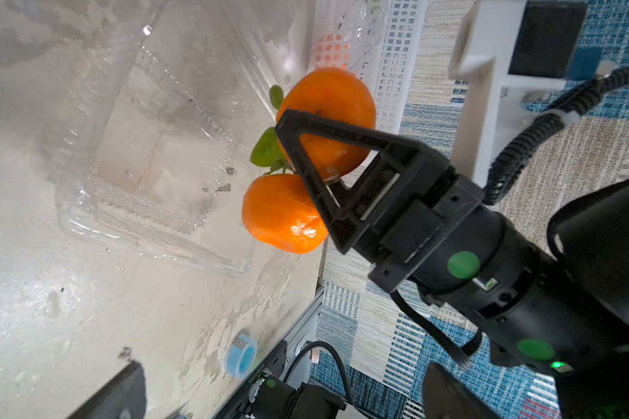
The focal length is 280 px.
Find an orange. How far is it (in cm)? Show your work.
Location: (283, 222)
Endpoints: (259, 176), (299, 253)
Size in pixels = sqrt((299 - 259)^2 + (253 - 176)^2) = 87 px
Actual size: about 5.7 cm
Depth = focal length * actual size / size in pixels = 280 * 5.7 / 87 = 18.3 cm
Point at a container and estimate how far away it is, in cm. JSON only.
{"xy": [201, 36], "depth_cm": 22.5}
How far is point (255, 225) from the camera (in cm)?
19.7
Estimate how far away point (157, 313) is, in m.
0.25
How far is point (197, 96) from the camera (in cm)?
23.4
